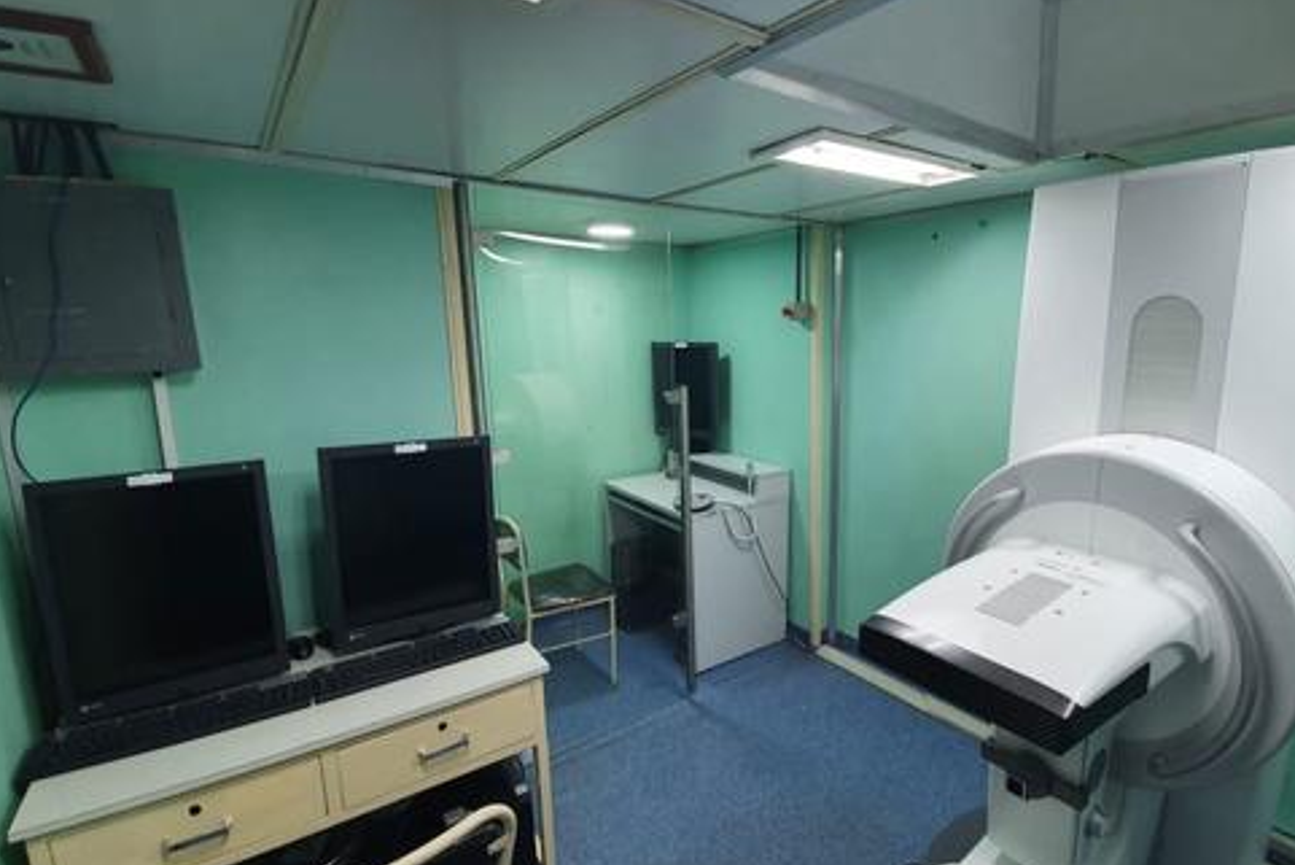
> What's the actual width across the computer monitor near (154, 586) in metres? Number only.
0.41
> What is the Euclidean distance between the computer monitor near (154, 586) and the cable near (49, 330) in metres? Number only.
0.47
